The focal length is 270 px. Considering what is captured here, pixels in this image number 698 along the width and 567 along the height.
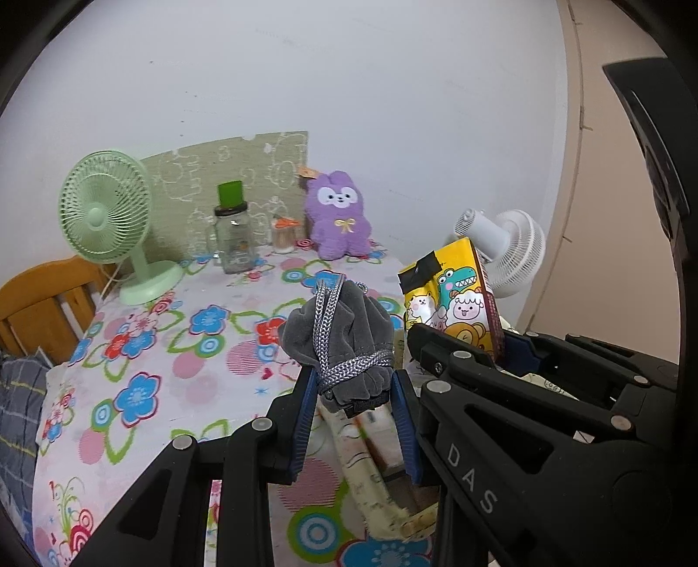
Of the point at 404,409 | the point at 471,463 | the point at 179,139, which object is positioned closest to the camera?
the point at 471,463

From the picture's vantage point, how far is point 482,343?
0.109m

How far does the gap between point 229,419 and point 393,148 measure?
70.1 centimetres

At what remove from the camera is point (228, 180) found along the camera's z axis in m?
0.539

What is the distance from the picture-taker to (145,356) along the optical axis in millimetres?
321

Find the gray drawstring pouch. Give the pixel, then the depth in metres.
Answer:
(345, 336), 0.119 metres

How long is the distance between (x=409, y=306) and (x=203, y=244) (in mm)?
627

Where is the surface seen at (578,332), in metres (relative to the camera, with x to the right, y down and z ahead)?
(0.977, 0.118, 0.847)

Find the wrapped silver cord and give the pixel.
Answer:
(350, 367)

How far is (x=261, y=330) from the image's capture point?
0.384 metres

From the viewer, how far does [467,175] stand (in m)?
0.730

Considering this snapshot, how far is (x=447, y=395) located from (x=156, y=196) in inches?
27.96

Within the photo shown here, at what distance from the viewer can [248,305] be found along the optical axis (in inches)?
17.15

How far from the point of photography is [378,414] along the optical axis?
0.191 metres

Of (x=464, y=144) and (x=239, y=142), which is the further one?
(x=464, y=144)

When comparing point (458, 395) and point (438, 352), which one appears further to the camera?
point (438, 352)

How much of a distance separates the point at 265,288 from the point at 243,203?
178 millimetres

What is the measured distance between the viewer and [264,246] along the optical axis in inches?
25.49

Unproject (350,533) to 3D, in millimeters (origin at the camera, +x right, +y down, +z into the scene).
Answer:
(-2, 195, 168)
